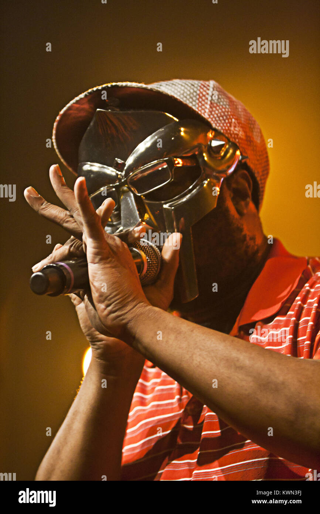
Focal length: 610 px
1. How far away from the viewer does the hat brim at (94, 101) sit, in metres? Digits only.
0.873
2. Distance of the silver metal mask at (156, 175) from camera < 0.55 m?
No.
